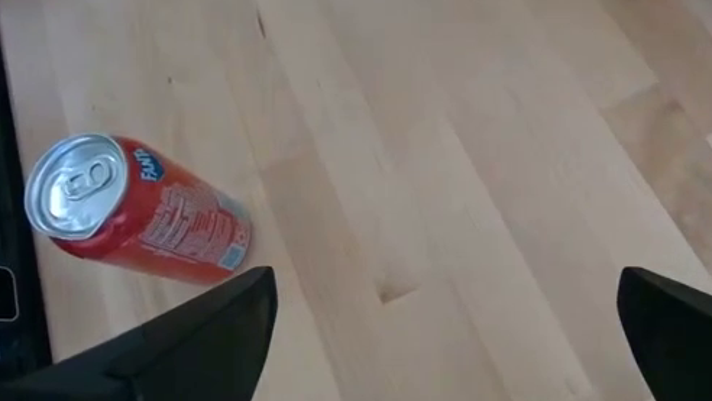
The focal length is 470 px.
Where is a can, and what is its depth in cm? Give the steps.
Position in the image: (123, 207)
Opposite edges: (126, 266), (153, 149)
Size in the image = sqrt((153 - 126)**2 + (266 - 149)**2) = 120 px
Physical size ~ 6.2 cm
Distance from the camera = focal length * physical size / size in the image = 470 * 6.2 / 120 = 24.3 cm
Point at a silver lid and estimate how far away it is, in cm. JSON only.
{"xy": [78, 178], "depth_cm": 22.5}
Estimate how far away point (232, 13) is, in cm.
39.8
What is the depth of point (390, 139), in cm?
34.0
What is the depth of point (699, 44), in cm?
32.3
